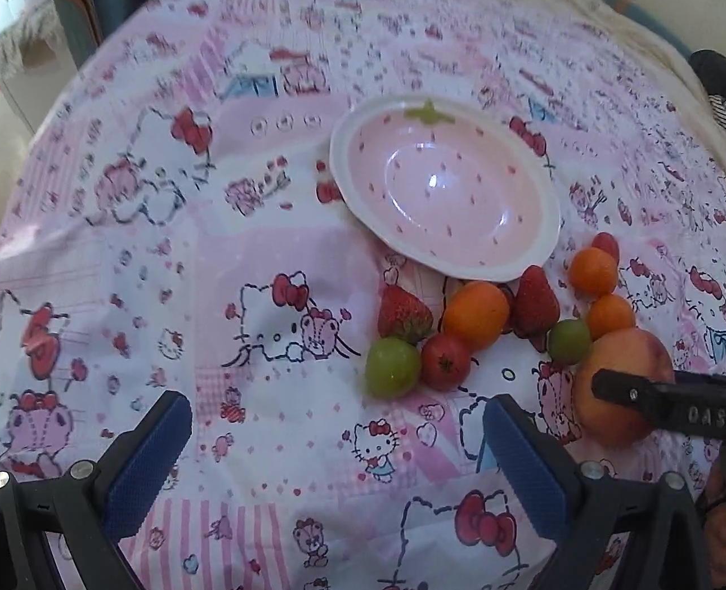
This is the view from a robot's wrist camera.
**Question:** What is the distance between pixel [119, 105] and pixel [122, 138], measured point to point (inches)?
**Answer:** 1.7 in

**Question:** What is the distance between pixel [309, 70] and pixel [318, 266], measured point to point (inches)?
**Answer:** 8.7 in

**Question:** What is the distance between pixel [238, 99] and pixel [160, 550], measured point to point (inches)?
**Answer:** 13.0 in

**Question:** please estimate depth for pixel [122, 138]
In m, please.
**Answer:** 0.218 m

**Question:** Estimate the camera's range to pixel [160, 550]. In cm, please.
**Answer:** 10.9 cm

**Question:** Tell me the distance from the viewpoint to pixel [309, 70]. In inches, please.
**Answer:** 11.3 in

